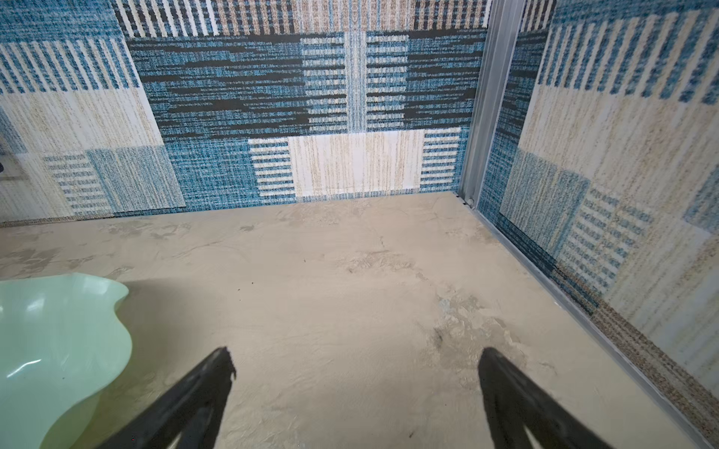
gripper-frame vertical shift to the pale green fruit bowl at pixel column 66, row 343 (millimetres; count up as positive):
-101
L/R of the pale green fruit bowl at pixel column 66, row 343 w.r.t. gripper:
left
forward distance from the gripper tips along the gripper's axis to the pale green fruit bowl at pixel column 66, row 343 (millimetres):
92
